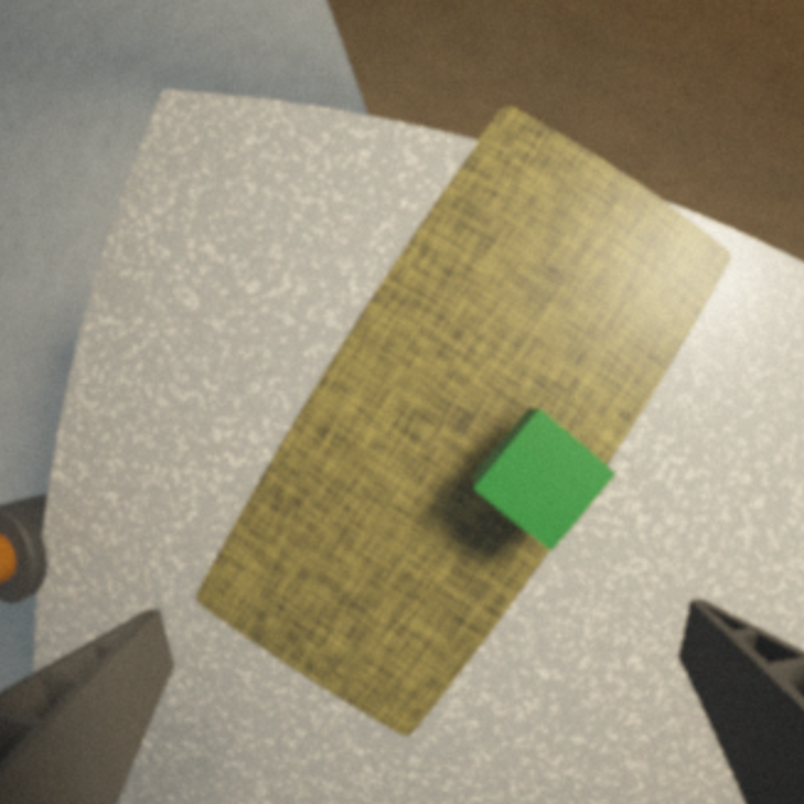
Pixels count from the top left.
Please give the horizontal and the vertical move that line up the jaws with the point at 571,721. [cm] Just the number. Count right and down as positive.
11.9, 25.9
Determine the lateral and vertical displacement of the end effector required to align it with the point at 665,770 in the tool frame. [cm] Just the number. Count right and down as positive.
20.7, 31.4
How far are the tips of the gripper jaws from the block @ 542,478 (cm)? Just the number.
25.4
